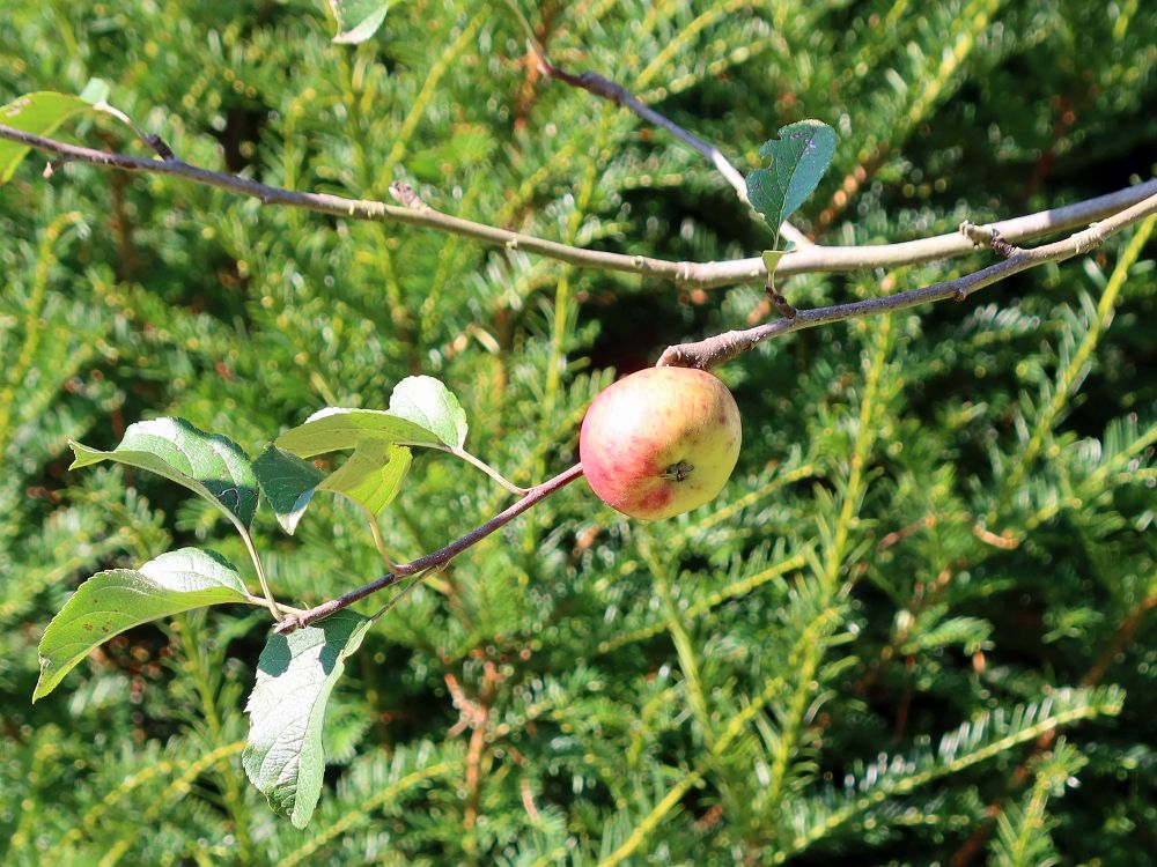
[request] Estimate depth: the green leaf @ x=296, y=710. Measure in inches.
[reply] The estimated depth of the green leaf @ x=296, y=710 from the camera is 20.5 inches.
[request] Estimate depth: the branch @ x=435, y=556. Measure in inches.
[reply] The estimated depth of the branch @ x=435, y=556 from the camera is 20.4 inches.
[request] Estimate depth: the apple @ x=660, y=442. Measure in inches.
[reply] The estimated depth of the apple @ x=660, y=442 from the camera is 21.4 inches.
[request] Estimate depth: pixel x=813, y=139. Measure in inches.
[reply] The estimated depth of pixel x=813, y=139 from the camera is 23.8 inches.
